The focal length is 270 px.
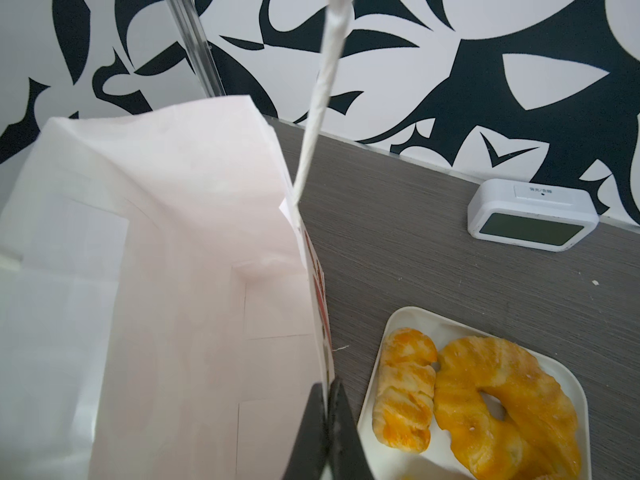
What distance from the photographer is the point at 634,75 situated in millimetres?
305

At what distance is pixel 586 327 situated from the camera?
329 mm

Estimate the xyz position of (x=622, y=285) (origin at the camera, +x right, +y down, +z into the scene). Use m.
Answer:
(0.409, 0.057, 0.351)

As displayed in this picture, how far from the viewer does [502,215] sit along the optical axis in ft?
1.151

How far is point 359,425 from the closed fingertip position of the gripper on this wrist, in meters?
0.239

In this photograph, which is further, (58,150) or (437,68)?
(437,68)

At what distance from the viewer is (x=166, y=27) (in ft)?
1.663

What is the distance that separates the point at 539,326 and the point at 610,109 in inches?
10.80

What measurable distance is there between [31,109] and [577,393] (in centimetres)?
77.2

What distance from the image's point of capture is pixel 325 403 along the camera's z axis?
0.080 meters

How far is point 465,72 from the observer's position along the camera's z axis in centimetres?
38.0

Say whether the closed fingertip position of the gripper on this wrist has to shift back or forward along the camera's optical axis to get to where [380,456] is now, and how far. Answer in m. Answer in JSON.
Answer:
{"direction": "back", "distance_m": 0.034}

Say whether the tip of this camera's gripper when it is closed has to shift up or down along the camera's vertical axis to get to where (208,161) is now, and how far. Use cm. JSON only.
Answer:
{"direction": "up", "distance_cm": 9.2}

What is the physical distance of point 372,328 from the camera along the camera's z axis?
1.137ft

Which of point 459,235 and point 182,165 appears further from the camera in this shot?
point 459,235

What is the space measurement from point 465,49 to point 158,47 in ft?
1.715

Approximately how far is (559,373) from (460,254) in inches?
6.60

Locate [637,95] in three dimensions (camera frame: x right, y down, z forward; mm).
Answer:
(380, -162, 314)

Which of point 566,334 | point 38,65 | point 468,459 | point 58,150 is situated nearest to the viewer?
point 58,150

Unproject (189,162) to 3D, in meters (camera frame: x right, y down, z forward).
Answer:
(-0.072, -0.040, 0.152)

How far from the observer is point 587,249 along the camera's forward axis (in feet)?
1.248

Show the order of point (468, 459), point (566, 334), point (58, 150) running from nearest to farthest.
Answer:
point (58, 150), point (468, 459), point (566, 334)

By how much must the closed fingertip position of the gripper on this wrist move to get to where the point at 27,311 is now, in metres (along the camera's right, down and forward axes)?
(-0.127, -0.023, 0.025)

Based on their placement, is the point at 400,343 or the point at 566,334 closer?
the point at 400,343

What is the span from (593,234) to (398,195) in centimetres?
29.1

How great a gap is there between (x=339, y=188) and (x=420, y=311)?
23.3 centimetres

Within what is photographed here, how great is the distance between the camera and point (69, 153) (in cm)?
13.4
